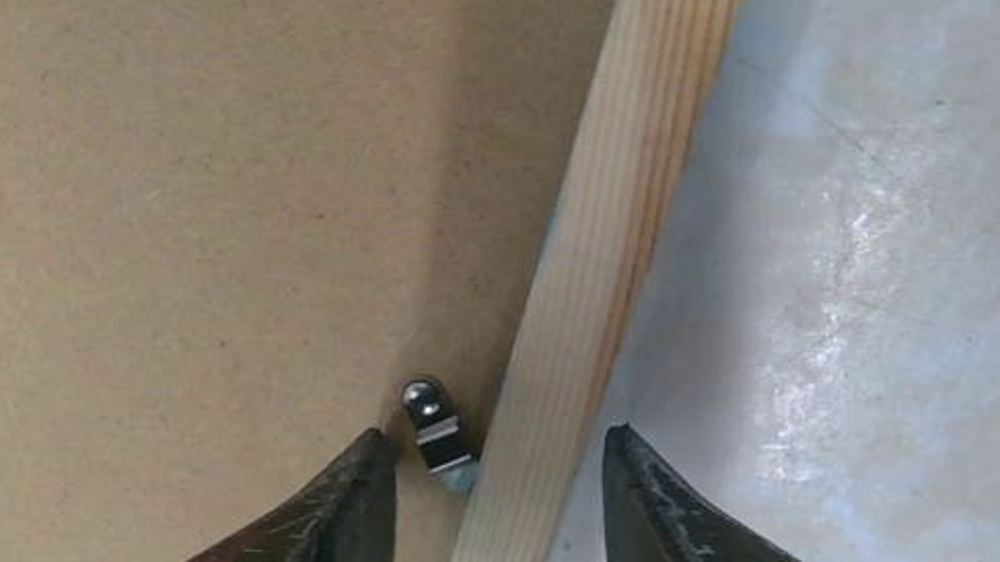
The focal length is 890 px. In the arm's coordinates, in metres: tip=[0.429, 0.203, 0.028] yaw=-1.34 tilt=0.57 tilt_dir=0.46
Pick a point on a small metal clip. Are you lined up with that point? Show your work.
Small metal clip: pixel (443, 441)
Where the gripper would land: (502, 442)
Offset right in the image ≈ -0.010 m
Offset up in the image ≈ -0.001 m
Image right, in the arm's axes = (cos(yaw), sin(yaw)) = (cos(-1.34), sin(-1.34)) = (0.229, -0.973)
Image up, in the arm's axes = (-sin(yaw), cos(yaw)) = (0.973, 0.229)
Move = offset right × image right + offset up × image up = -0.010 × (0.229, -0.973) + (-0.001) × (0.973, 0.229) = (-0.003, 0.010) m
Target = tip + move = (0.429, 0.203) + (-0.003, 0.010) = (0.426, 0.213) m
Distance to move = √((-0.003)² + 0.010²) = 0.010 m
Lined up (within 0.02 m)? 0.010 < 0.02, so yes
